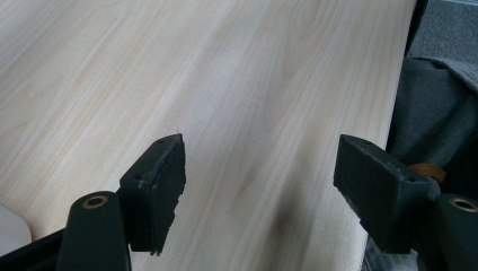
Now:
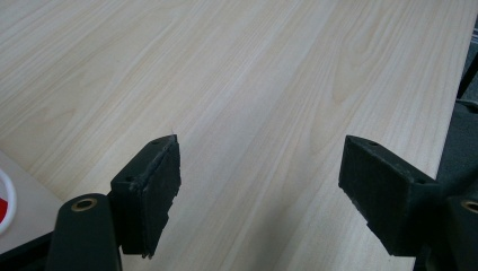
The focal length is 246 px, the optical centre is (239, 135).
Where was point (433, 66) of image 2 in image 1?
[380, 26]
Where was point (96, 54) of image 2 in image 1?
[43, 63]
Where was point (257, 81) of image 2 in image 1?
[207, 67]
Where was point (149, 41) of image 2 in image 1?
[96, 41]
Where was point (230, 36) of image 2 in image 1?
[177, 25]
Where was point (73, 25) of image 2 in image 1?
[16, 35]
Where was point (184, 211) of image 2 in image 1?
hidden
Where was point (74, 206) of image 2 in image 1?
on the gripper
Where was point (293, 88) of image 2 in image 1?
[244, 69]
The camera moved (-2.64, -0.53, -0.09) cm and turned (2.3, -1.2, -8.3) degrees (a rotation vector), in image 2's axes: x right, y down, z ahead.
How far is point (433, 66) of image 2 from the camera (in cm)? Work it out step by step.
Match in image 1: (380, 26)
Lens distortion: small
Corrected for the turn = (380, 26) rotated by (-2.3, 1.2, 8.3) degrees = (398, 58)
Disparity in x = 398 - 433 = -35 px
Pixels from centre = 398 - 239 = 159 px
Depth = (focal length × move right - pixels from centre × move ahead) / disparity = (246 × (-2.64) - 159 × (-0.09)) / (-35) = (-649.44 - (-14.31)) / (-35) = -635.13 / (-35) = 18.1 cm
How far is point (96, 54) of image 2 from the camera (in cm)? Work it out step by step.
Match in image 1: (43, 63)
Lens distortion: small
Corrected for the turn = (43, 63) rotated by (-2.3, 1.2, 8.3) degrees = (65, 48)
Disparity in x = 65 - 96 = -31 px
Pixels from centre = 65 - 239 = -174 px
Depth = (focal length × move right - pixels from centre × move ahead) / disparity = (246 × (-2.64) - (-174) × (-0.09)) / (-31) = (-649.44 - 15.66) / (-31) = -665.1 / (-31) = 21.5 cm
